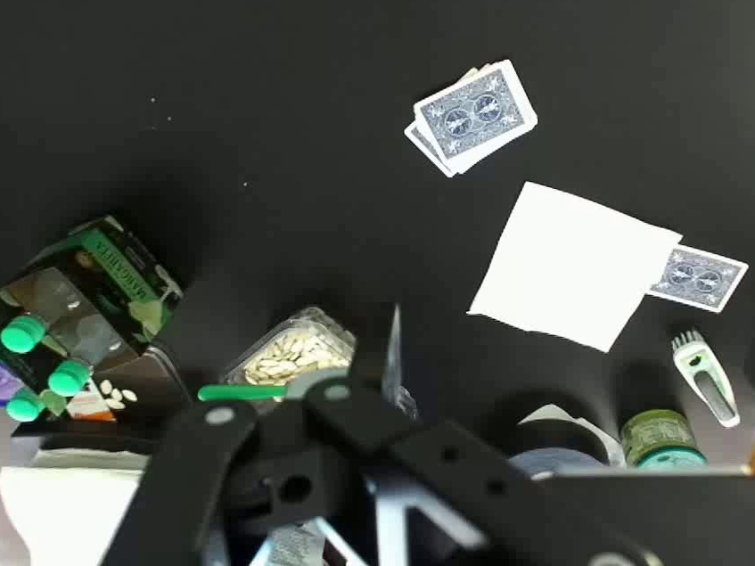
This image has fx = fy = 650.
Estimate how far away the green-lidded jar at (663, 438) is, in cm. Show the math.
True size ≈ 7.7 cm
Opposite edges: (623, 443), (693, 436)
Size in the image = √((693 - 623)² + (443 - 436)²) = 70 px
Distance from the camera = focal length × true size / size in the image = 650 × 7.7 / 70 = 71.5 cm
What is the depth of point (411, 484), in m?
0.09
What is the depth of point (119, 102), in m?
0.60
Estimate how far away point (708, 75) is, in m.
0.57
